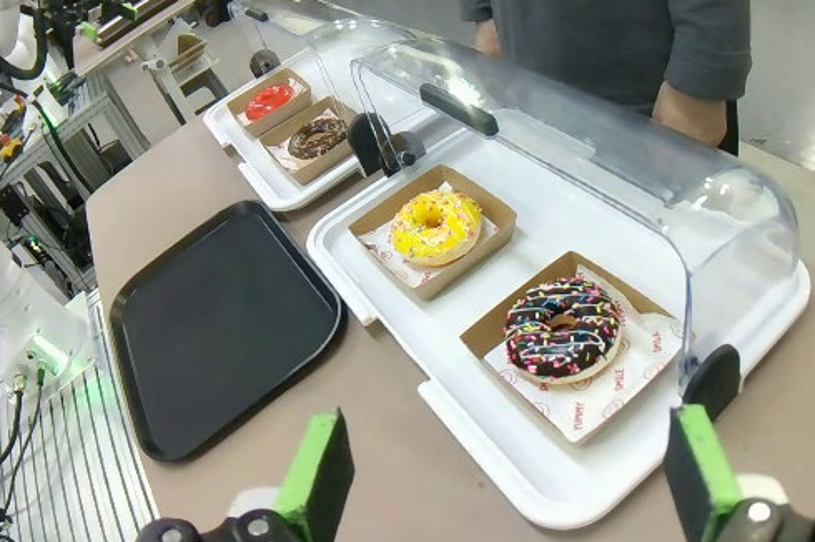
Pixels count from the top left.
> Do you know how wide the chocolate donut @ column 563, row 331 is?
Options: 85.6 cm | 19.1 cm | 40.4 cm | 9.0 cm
9.0 cm
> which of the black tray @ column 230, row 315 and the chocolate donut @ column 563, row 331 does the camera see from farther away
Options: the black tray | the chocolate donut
the black tray
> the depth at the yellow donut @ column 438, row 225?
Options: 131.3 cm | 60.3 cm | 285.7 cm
60.3 cm
